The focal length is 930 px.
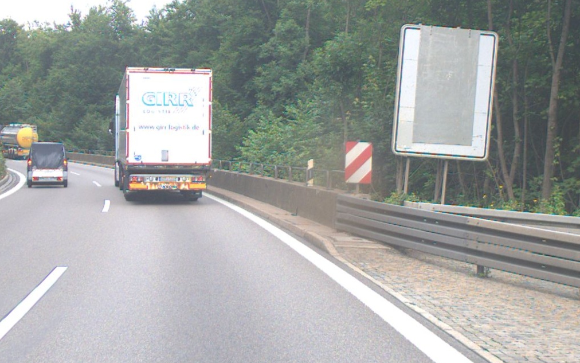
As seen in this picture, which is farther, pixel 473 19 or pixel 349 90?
pixel 349 90

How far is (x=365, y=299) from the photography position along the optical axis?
10279 mm

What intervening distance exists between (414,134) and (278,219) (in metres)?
3.96

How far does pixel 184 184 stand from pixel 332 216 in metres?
9.09

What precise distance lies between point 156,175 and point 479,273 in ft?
60.0

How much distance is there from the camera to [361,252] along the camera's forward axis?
15.1 m

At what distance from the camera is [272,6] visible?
6707 cm

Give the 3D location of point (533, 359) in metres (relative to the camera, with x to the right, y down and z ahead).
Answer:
(1.94, 1.36, 7.55)

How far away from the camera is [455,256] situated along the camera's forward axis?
545 inches

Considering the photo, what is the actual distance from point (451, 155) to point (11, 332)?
1263 cm

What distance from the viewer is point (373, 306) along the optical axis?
9.80 meters

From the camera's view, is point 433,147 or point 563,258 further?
point 433,147

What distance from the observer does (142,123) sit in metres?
26.5

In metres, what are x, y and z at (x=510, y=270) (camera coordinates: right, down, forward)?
(2.96, 1.15, 12.69)

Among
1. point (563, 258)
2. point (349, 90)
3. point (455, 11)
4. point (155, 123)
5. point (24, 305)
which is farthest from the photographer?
point (349, 90)

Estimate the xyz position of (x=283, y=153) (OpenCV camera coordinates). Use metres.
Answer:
(-0.32, -1.27, 43.98)

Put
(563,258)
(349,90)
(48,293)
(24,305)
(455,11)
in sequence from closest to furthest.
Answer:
(24,305) < (48,293) < (563,258) < (455,11) < (349,90)

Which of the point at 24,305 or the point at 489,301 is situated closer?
the point at 24,305

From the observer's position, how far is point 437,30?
90.3 feet

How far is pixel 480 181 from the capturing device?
93.3 feet

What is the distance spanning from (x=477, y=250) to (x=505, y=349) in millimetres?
5807

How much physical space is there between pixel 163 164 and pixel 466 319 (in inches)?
716

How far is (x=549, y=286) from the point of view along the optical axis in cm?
1299
